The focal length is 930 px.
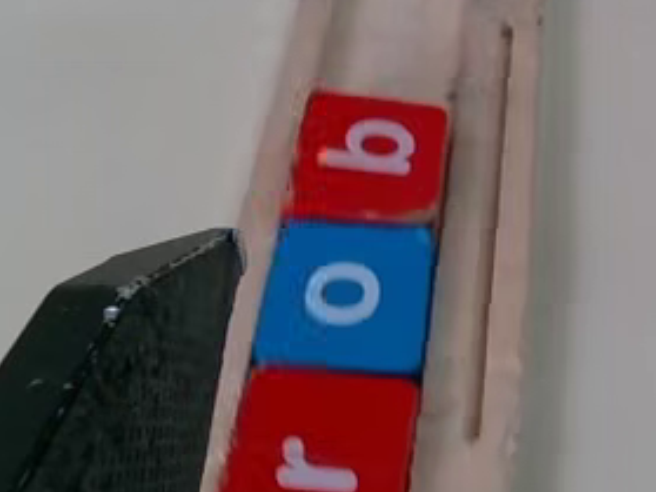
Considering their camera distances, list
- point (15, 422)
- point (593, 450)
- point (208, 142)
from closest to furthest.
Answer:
point (15, 422), point (593, 450), point (208, 142)

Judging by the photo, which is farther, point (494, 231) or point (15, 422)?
point (494, 231)

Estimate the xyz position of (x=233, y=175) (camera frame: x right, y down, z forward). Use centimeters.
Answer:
(-1.9, -1.5, 20.2)

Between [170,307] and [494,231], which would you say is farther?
[494,231]

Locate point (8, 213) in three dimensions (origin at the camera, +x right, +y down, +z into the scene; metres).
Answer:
(-0.064, -0.007, 0.202)

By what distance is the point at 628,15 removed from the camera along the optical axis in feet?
0.711

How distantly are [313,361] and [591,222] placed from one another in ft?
0.212

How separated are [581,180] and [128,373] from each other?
0.455 ft

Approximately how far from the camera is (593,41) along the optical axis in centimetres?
21.3

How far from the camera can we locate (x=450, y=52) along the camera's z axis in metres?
0.213

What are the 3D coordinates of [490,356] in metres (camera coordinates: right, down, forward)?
(0.031, 0.021, 0.174)

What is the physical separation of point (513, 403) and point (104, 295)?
10.7cm

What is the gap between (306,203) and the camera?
7.46 inches

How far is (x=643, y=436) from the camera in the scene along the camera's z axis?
0.543 ft

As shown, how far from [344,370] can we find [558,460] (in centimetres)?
4.2

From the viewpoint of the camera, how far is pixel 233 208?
19.8 centimetres

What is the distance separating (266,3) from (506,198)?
7.8 centimetres

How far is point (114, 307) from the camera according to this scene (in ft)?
0.252

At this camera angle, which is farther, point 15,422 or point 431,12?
point 431,12

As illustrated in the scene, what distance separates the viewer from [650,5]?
8.57 inches

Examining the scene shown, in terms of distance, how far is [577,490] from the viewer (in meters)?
0.162

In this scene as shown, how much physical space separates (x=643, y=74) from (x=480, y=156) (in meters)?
0.047

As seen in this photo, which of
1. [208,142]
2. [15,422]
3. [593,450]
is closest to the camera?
[15,422]
